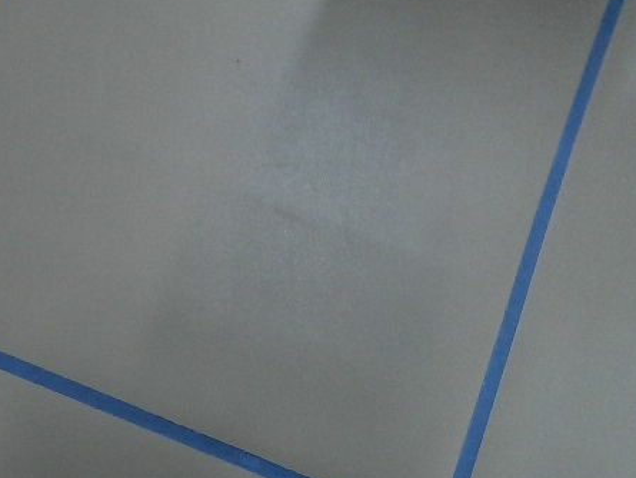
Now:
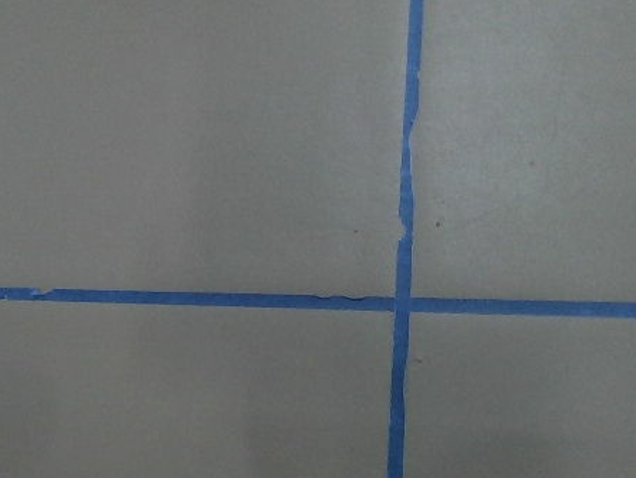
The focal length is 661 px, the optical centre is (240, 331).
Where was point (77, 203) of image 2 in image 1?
out of view
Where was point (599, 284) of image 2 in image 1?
[13, 334]
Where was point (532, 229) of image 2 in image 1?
out of view
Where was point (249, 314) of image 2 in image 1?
out of view
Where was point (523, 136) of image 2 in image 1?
[22, 160]
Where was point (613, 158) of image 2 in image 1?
[91, 215]
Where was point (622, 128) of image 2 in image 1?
[114, 189]
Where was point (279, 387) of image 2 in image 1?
out of view
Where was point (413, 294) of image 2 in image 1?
out of view
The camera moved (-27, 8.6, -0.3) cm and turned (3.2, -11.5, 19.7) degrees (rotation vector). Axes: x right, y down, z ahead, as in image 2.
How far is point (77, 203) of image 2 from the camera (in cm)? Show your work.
Same point in image 1: out of view, so can't triangulate
Depth ≈ 50.9 cm
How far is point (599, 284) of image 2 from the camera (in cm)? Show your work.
Same point in image 1: (13, 334)
Lens distortion: small
Without the rotation = (13, 334) rotated by (-3.2, 11.5, -19.7) degrees = (170, 421)
Disparity in x = 170 - 599 = -429 px
Pixels from centre = 170 - 240 = -70 px
Depth = (focal length * move right - pixels from centre * move ahead) / disparity = (661 * (-27) - (-70) * (-0.3)) / (-429) = (-17847 - 21) / (-429) = -17868 / (-429) = 41.7 cm
